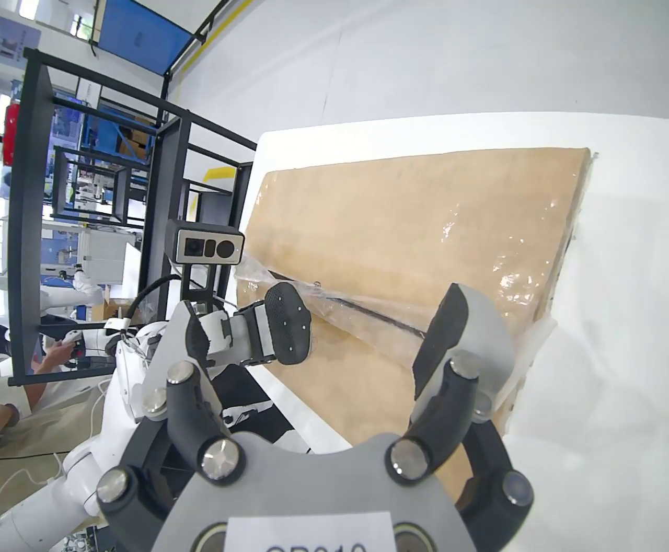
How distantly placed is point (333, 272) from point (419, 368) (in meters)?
0.149

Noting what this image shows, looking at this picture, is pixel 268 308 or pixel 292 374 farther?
pixel 292 374

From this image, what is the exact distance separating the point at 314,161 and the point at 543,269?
1.586 ft

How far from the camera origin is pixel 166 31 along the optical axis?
8.373ft

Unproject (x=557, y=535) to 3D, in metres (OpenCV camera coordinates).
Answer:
(0.239, 0.257, 0.225)

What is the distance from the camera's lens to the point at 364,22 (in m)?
1.195

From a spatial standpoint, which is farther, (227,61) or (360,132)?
(227,61)

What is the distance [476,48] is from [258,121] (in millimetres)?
1475

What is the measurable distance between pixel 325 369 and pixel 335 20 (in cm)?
192.3

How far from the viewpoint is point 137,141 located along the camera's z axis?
280.9cm

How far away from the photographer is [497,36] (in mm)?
775

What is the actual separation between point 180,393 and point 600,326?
1.091 ft

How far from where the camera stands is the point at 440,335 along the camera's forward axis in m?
0.092

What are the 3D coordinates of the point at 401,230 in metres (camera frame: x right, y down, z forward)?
(0.058, -0.036, 0.188)

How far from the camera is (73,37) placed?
2.513 m

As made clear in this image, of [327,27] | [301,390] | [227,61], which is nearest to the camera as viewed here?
[301,390]

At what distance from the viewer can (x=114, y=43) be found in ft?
8.731

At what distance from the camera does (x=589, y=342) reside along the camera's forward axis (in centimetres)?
22.3

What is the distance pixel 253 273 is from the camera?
306 mm

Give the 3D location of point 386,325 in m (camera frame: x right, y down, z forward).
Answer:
(0.047, 0.036, 0.192)

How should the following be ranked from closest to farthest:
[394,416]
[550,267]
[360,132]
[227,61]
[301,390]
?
[550,267], [394,416], [301,390], [360,132], [227,61]

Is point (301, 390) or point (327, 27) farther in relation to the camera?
point (327, 27)

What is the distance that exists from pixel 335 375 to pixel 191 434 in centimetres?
17.9
